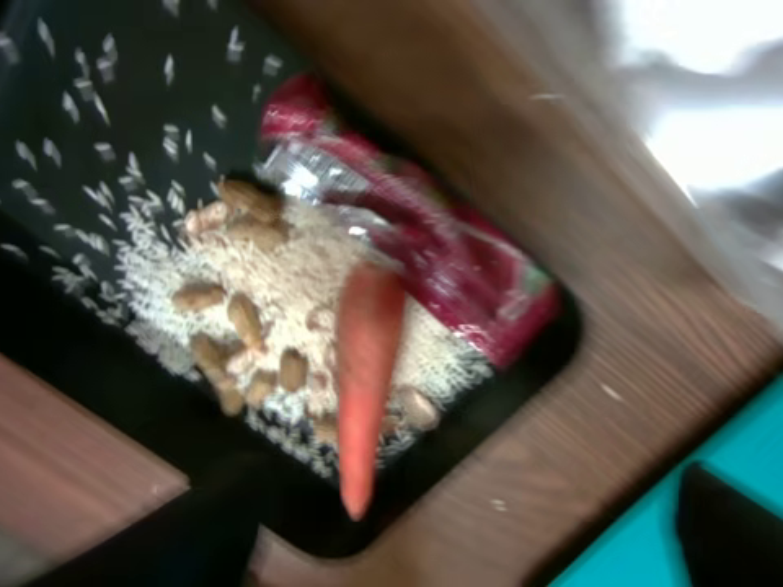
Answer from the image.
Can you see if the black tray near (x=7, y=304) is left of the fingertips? yes
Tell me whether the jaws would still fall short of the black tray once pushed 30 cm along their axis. no
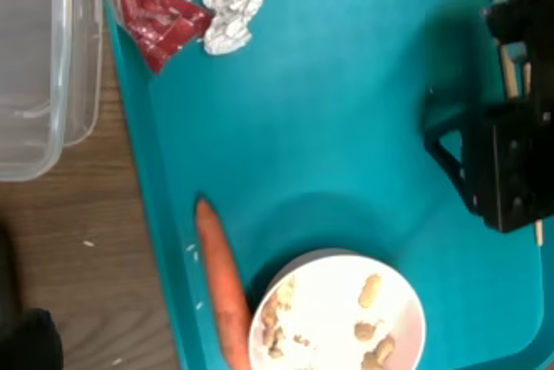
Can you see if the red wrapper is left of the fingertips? yes
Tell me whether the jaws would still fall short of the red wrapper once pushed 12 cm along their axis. yes
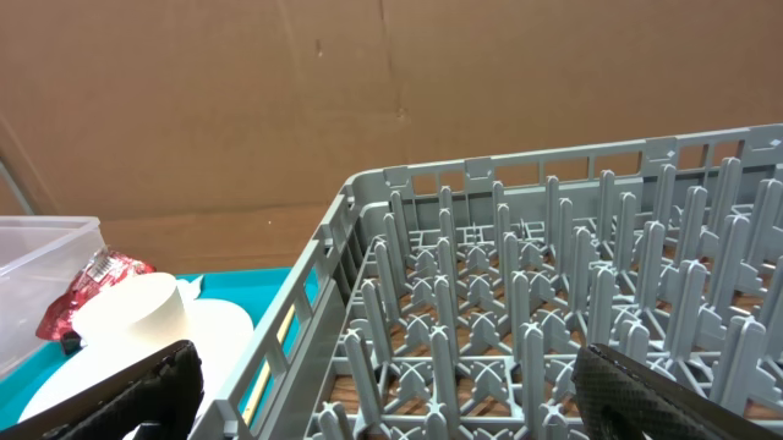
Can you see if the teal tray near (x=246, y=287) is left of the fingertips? yes
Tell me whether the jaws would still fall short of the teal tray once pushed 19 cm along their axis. yes
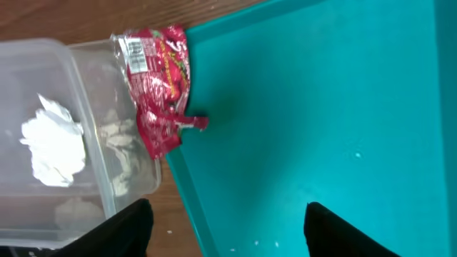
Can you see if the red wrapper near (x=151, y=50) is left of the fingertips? yes
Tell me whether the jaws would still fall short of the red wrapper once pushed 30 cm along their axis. no
